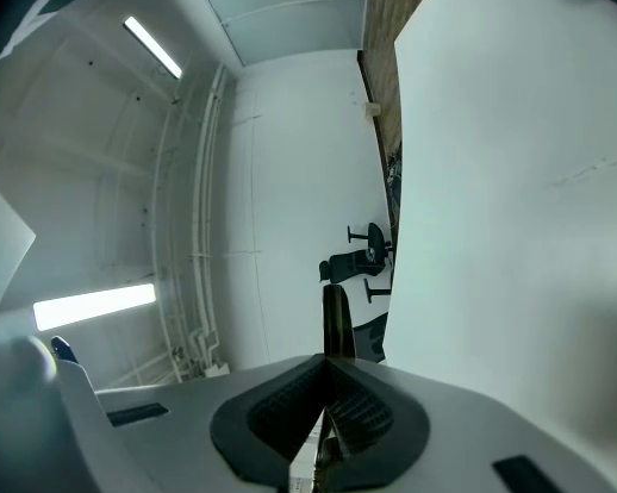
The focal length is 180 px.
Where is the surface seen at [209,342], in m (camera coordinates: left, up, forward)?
(1.404, -1.280, 2.140)

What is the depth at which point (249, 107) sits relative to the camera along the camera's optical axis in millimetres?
2892

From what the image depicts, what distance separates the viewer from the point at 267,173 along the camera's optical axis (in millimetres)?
2721

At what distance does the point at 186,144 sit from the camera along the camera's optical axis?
2.771 metres

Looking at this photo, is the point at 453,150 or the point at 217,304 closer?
the point at 453,150

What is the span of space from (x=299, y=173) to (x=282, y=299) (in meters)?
1.878

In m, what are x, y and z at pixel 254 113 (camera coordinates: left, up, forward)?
(1.002, 2.384, 2.862)

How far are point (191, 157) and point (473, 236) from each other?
3.724 meters

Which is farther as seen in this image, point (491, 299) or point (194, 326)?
point (194, 326)

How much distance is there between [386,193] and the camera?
7.946ft

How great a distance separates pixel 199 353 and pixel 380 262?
266.9 centimetres

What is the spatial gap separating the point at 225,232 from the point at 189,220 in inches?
24.33

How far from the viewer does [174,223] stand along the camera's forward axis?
8.003 feet

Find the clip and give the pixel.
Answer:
(336, 319)

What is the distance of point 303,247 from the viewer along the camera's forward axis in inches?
100.29

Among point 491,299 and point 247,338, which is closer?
point 491,299

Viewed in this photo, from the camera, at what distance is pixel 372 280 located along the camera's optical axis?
2.306 meters

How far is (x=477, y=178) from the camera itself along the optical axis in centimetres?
15.2
